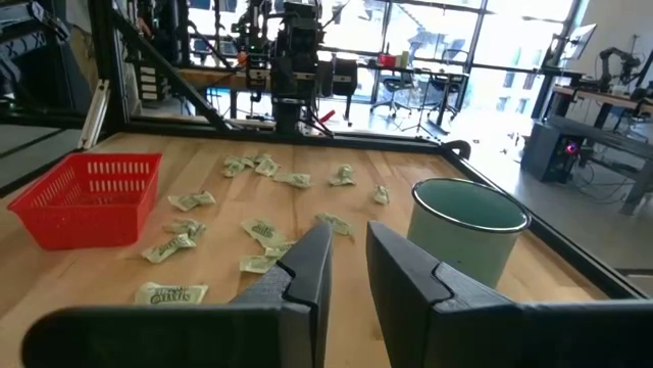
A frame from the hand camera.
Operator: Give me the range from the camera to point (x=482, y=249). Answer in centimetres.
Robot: 29 cm
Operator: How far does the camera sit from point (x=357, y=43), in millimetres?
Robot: 3835 mm
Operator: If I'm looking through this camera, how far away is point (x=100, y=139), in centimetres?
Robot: 65 cm
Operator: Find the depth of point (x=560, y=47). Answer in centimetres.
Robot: 341 cm
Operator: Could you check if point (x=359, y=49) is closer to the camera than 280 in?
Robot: Yes
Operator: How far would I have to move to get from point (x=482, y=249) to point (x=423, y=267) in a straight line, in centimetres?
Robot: 25 cm
